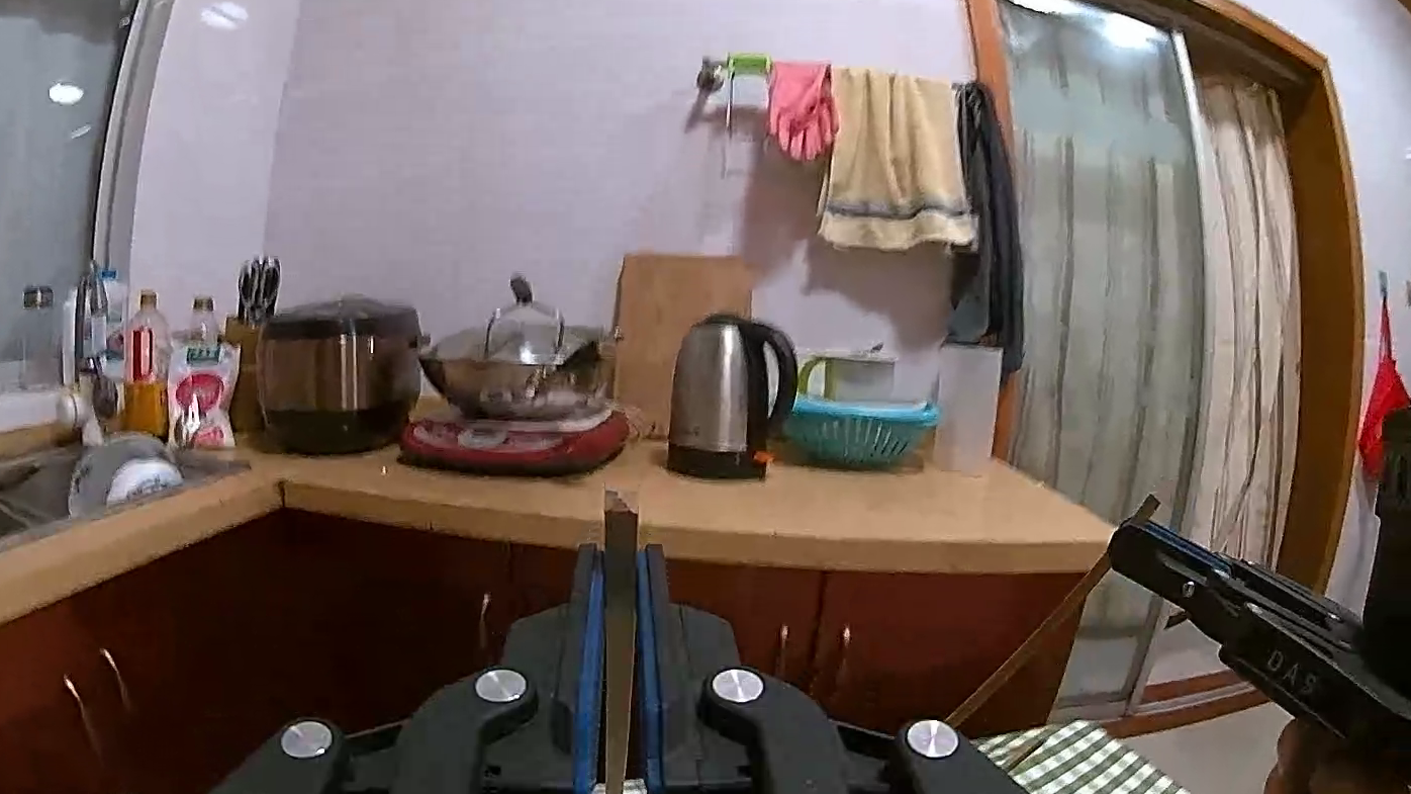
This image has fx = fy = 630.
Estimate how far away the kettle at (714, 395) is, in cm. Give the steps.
Physical size ~ 17.6 cm
Opposite edges: (671, 386), (790, 412)
Size in the image = sqrt((790 - 671)**2 + (412 - 386)**2) = 122 px
Depth = focal length * physical size / size in the image = 630 * 17.6 / 122 = 90.9 cm
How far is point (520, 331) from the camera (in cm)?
85.0
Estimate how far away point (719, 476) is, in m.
0.865
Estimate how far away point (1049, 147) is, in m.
1.237
